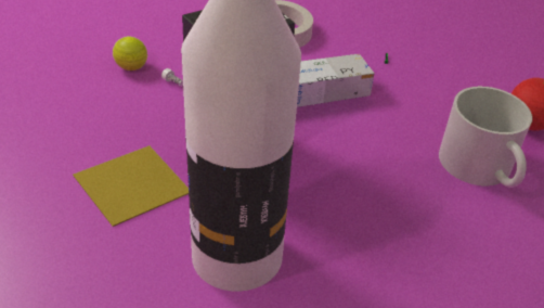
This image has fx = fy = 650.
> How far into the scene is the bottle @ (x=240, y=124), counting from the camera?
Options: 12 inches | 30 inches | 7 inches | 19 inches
19 inches
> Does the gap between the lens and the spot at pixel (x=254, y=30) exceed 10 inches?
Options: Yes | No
Yes
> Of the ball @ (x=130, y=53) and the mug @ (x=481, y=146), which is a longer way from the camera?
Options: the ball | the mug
the ball
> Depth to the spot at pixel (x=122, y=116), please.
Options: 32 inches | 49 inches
32 inches
